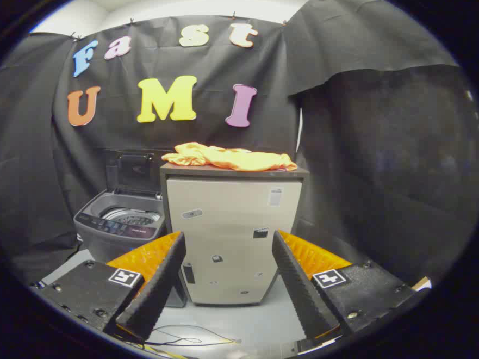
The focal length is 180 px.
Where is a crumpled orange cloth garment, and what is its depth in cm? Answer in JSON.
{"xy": [230, 158], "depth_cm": 47.0}
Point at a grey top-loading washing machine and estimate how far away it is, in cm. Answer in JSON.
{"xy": [122, 226], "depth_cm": 49.0}
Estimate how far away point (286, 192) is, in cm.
46.5
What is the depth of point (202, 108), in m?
0.957
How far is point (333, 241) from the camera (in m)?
0.737
